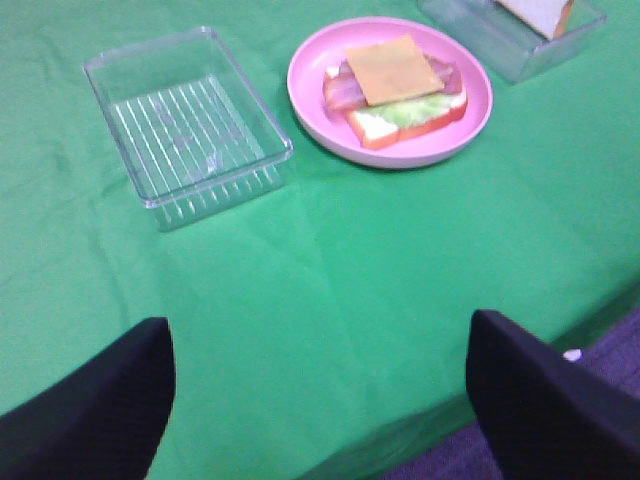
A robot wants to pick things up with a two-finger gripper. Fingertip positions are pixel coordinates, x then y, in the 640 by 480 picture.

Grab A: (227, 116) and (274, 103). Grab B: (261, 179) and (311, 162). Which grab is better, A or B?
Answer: A

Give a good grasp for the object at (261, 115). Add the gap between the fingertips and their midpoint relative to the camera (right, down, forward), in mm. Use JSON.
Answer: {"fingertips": [[226, 115], [274, 99]], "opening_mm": 52, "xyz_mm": [-68, -112, 499]}

